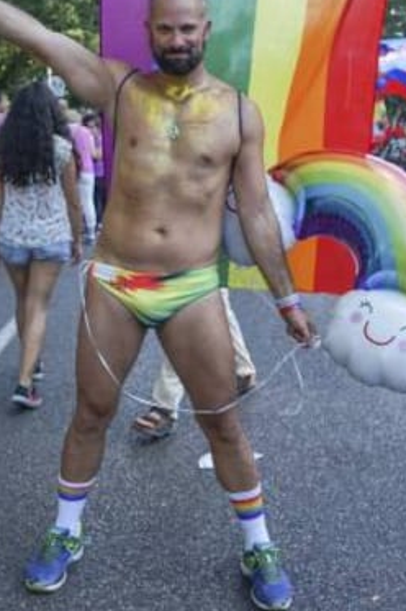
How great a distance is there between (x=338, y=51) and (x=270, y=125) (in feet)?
1.31

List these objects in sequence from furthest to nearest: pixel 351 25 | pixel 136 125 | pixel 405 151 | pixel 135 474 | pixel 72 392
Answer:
pixel 405 151 → pixel 72 392 → pixel 135 474 → pixel 351 25 → pixel 136 125

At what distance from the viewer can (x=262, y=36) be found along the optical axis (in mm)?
3374

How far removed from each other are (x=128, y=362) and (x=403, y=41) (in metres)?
14.6

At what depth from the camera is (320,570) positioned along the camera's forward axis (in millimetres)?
3197

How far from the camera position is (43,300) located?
15.5 ft

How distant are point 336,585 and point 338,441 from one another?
1.34 m

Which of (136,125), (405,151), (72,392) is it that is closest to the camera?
(136,125)

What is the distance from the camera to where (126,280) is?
9.32 ft

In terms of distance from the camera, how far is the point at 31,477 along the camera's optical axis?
3.87 metres

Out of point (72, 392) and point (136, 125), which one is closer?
point (136, 125)

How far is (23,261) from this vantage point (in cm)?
464

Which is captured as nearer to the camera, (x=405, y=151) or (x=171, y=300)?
(x=171, y=300)

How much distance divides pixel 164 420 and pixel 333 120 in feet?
5.94

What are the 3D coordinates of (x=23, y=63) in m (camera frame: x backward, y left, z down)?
(-28.81, 6.11, -8.25)

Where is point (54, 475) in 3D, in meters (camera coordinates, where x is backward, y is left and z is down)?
(-3.89, 0.66, 0.75)

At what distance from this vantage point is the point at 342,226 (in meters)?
3.06

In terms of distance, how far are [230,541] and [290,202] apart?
131 cm

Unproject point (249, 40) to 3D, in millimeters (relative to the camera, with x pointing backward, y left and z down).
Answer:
(-3386, -187, -1056)

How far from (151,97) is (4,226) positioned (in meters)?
2.07

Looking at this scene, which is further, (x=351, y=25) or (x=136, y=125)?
(x=351, y=25)

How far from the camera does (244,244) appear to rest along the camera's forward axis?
301cm

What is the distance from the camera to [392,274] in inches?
116
